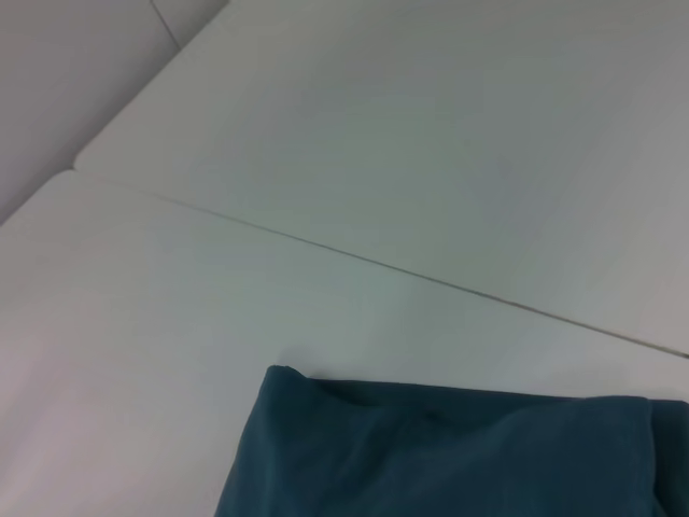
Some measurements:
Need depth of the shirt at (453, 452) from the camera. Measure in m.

0.387

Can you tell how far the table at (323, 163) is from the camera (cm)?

62.6

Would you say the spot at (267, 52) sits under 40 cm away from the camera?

nope

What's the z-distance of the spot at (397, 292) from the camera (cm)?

49.5

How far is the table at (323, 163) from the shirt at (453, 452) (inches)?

12.9

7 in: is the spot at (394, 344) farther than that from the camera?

yep

